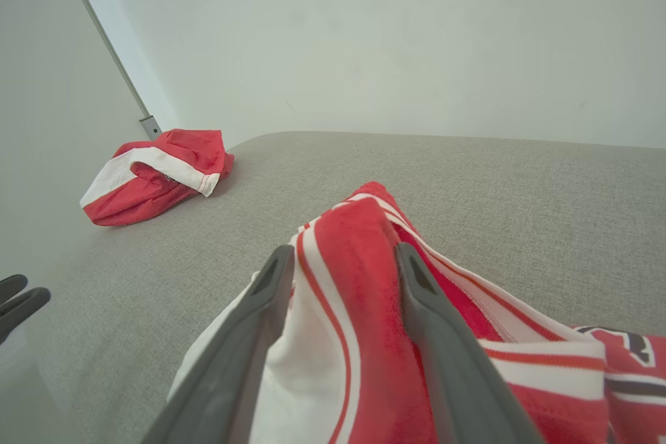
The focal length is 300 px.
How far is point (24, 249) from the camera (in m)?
0.757
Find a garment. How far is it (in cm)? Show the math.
Location: (158, 171)
Endpoints: (80, 199), (225, 151)
Size in the image = √((225 − 80)² + (199 − 151)²) = 153 px
Actual size ≈ 19.7 cm
Distance from the camera = focal length × actual size ÷ size in the image = 300 × 19.7 ÷ 153 = 38.6 cm
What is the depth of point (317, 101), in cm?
68.5
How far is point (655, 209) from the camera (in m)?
0.195
